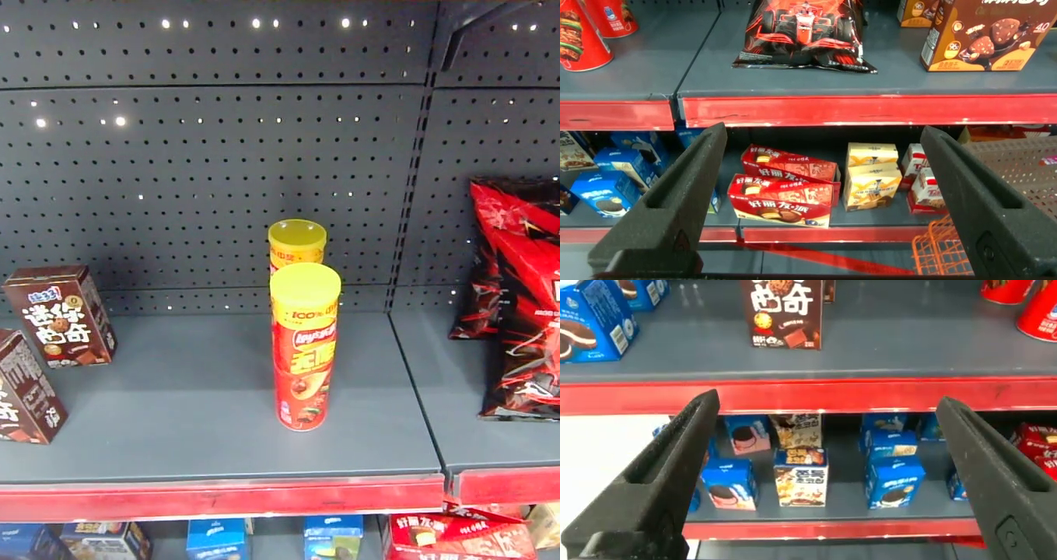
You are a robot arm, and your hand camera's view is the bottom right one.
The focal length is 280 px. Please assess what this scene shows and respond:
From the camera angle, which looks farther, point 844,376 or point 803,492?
point 803,492

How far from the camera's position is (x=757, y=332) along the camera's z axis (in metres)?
0.349

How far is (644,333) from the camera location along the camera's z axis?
39.7cm

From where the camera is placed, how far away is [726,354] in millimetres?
356

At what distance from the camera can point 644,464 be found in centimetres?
8.2

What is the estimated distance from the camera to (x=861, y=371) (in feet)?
1.094

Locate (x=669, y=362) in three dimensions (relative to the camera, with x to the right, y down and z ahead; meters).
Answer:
(-0.170, -0.071, 0.345)

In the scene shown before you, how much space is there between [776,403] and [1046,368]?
0.324 meters

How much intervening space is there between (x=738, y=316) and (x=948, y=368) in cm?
30.2

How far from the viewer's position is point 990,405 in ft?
1.138

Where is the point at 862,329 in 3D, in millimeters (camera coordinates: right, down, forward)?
(77, -129, 400)

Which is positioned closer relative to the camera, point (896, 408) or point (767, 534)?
point (896, 408)

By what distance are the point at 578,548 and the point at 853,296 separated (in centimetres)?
49.0

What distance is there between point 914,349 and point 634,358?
35.9cm

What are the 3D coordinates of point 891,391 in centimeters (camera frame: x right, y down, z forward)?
(9.8, -3.3, 33.1)

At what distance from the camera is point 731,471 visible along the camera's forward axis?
596mm

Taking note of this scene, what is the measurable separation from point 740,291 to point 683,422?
1.473ft

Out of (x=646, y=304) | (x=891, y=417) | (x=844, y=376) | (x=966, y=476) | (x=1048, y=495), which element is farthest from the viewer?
(x=891, y=417)

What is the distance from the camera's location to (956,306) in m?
0.444

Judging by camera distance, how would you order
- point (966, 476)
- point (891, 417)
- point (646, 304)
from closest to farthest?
point (966, 476) < point (646, 304) < point (891, 417)

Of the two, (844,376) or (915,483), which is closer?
(844,376)

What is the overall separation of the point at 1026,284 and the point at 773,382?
1.361 feet

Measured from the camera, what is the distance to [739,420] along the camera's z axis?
2.289ft
